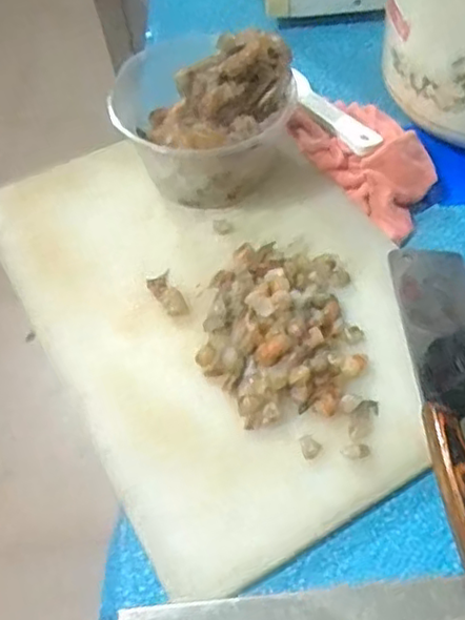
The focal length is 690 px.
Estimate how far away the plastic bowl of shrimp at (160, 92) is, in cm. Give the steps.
Edge pixels: (107, 104), (296, 104)
Actual size ≈ 17.6 cm
Size in pixels = 296 - 107 = 189 px
Distance = focal length × actual size / size in pixels = 690 × 17.6 / 189 = 64.3 cm
